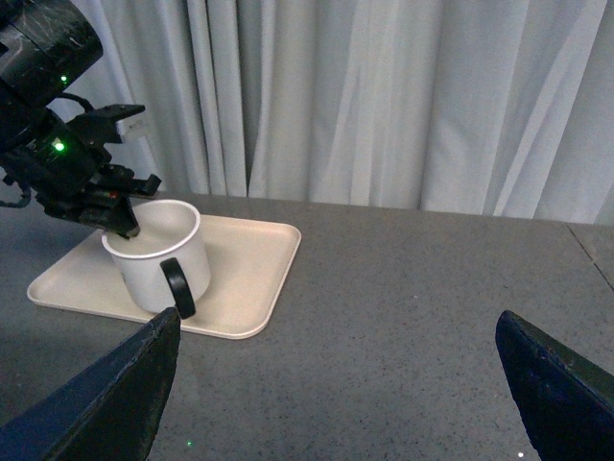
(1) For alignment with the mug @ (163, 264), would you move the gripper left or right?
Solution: Left, as far as I can tell.
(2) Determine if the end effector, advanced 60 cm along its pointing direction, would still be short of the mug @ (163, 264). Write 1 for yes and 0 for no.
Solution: 0
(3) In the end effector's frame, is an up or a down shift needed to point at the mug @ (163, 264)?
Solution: It's down in the gripper's frame.
